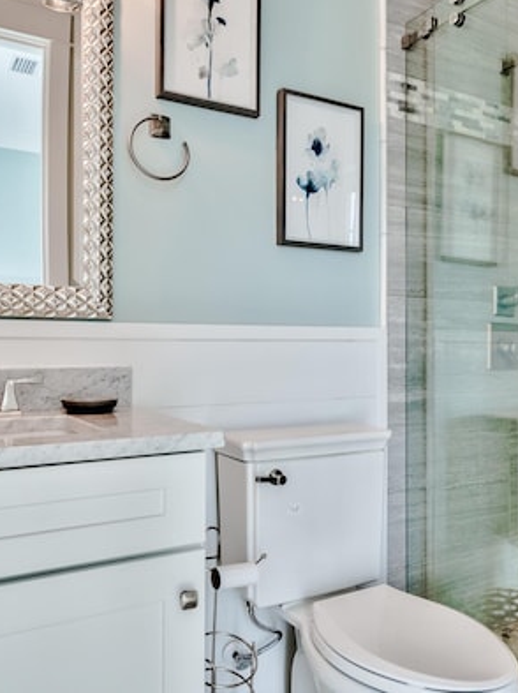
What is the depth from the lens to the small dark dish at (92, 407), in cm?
137.5
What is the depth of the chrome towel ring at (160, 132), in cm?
160.7
